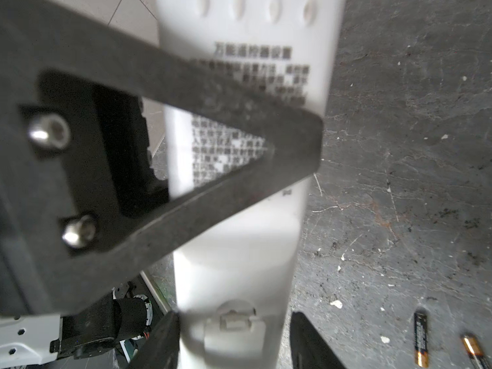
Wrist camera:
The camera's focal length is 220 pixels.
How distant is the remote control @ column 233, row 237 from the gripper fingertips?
about 4.1 centimeters
